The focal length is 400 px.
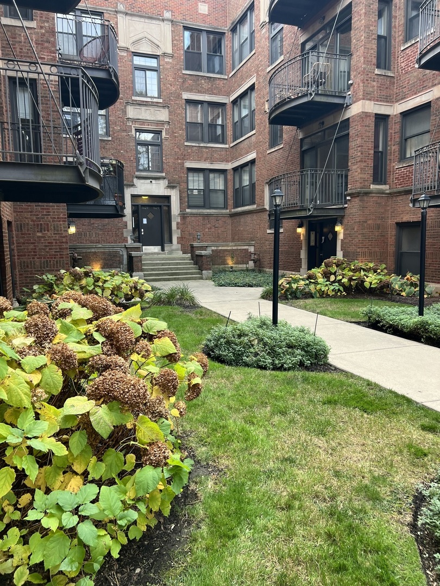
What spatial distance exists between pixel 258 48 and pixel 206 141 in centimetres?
498

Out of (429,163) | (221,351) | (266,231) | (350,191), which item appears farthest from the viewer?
(266,231)

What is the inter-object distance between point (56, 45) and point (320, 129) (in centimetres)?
891

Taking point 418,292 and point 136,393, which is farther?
point 418,292

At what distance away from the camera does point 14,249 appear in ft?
29.7

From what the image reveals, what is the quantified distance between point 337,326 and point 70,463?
636cm

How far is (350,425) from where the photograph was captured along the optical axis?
351cm

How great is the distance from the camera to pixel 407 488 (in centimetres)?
262

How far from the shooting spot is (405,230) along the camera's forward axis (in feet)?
41.4

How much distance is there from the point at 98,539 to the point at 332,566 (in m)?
1.17

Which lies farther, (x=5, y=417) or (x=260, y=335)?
(x=260, y=335)

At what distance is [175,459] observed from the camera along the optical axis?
2229 mm

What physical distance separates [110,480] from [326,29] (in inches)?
629

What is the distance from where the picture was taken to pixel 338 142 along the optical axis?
1386 cm

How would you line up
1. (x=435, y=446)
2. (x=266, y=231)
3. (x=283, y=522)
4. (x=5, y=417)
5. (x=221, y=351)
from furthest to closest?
(x=266, y=231)
(x=221, y=351)
(x=435, y=446)
(x=283, y=522)
(x=5, y=417)

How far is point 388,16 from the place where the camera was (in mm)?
12297

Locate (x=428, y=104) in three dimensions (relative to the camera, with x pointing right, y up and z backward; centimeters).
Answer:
(599, 543, -1141)

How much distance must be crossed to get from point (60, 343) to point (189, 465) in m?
1.24

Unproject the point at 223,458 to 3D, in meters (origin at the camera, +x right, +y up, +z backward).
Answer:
(0.03, -1.25, -2.99)

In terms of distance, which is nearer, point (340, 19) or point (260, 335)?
point (260, 335)

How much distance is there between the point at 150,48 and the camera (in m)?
19.2

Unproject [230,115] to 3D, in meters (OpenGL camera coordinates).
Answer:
(0.53, 9.37, -20.97)

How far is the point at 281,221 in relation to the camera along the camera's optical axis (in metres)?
17.0
